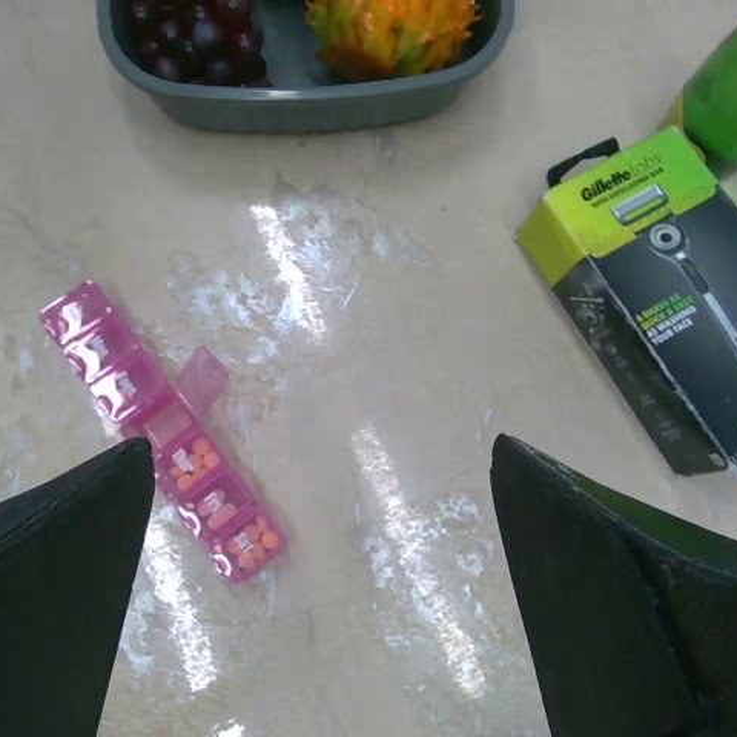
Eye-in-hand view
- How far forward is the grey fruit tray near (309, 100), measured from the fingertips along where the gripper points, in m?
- 0.266 m
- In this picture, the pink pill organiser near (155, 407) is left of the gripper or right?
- left
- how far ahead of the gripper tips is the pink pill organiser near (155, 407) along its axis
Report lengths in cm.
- 13.0 cm
